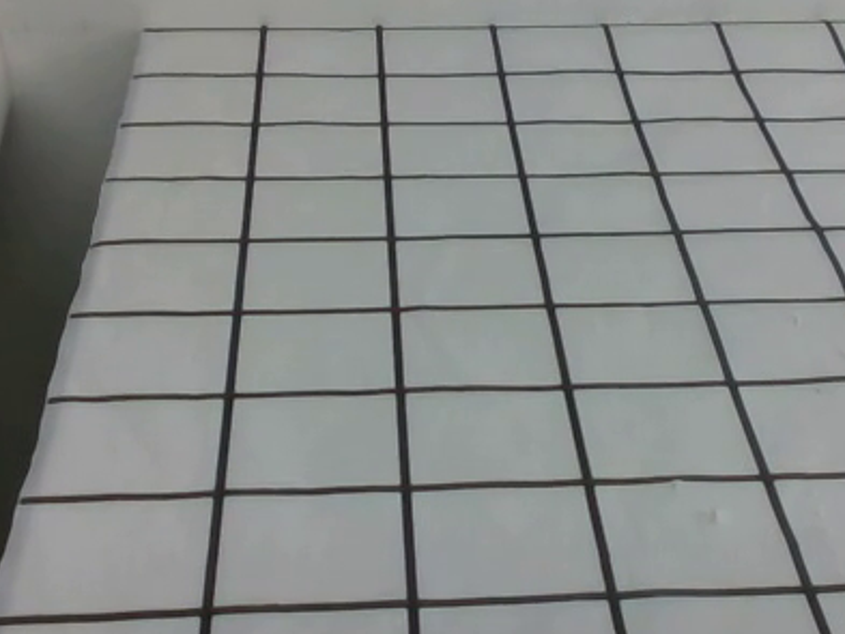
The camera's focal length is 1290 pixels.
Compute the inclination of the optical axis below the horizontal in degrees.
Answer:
roughly 39°
